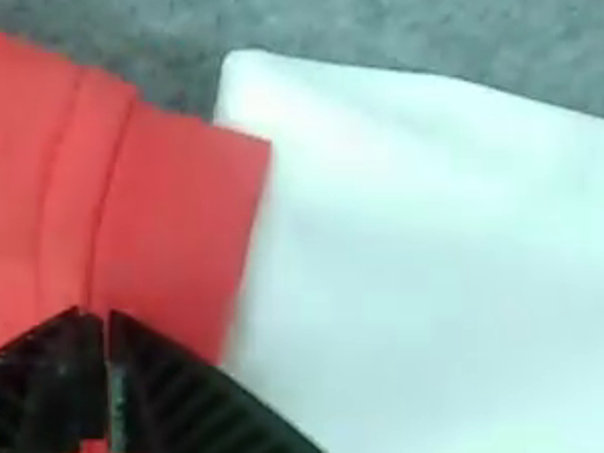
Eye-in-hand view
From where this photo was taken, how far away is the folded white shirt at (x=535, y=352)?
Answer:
Its depth is about 151 millimeters.
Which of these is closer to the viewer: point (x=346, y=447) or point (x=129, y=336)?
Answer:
Looks like point (x=129, y=336).
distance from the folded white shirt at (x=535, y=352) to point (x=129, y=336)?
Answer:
My estimate is 64 millimeters.
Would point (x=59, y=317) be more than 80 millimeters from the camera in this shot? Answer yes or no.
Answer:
yes
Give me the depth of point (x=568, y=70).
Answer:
It's roughly 150 millimeters from the lens.
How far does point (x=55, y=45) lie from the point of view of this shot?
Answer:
I'd estimate 133 millimeters.
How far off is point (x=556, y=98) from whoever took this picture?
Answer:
Maybe 151 millimeters.
